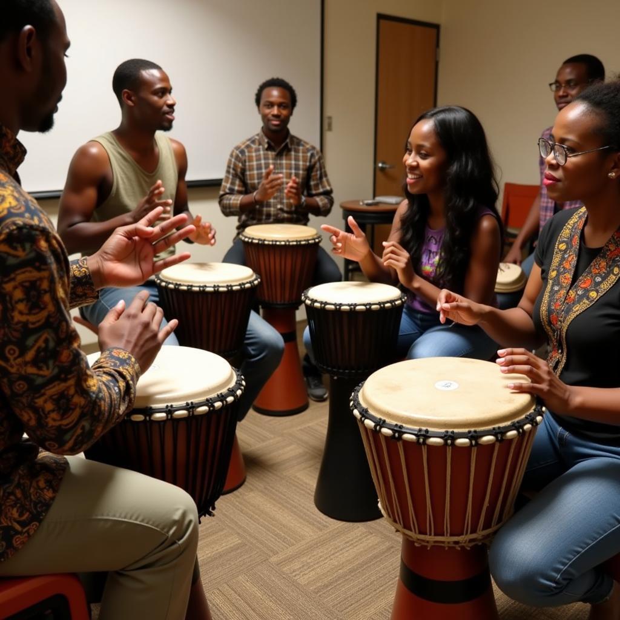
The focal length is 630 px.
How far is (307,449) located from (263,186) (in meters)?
1.36

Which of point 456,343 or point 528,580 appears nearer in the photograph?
point 528,580

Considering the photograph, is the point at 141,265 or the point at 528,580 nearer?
the point at 528,580

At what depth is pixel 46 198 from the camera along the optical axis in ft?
11.9

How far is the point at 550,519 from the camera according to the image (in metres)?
1.43

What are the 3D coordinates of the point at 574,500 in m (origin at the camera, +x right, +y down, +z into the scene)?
(0.60, 0.43, 1.44)

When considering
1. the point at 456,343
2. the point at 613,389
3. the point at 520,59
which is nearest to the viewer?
the point at 613,389

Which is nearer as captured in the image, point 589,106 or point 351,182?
point 589,106

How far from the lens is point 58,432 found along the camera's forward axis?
1.04 m

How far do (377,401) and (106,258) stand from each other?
2.61ft

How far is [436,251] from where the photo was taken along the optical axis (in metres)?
2.45

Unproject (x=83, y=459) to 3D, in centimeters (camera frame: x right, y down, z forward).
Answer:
(-46, 30, 127)

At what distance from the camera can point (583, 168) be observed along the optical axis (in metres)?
1.56

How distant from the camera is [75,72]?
355 centimetres

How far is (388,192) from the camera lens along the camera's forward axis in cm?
561

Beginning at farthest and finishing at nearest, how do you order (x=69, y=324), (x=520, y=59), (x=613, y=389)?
(x=520, y=59) > (x=613, y=389) > (x=69, y=324)

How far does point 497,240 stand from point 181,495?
1.55 metres

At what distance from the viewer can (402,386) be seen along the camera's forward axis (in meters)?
1.55

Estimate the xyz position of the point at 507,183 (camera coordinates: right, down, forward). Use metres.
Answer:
(1.65, -1.05, 5.28)

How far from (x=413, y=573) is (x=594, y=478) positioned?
0.50 metres

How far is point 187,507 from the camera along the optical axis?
1.25 meters

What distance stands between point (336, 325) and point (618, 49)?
3.73 metres

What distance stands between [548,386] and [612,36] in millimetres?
4214
